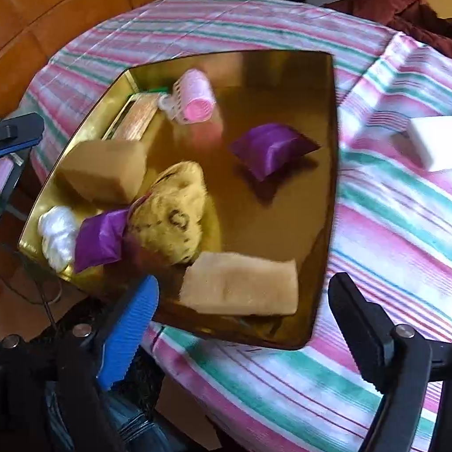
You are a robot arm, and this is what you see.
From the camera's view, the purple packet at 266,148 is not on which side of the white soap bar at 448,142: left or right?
right
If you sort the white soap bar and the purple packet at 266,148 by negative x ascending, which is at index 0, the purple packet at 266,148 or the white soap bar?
the white soap bar
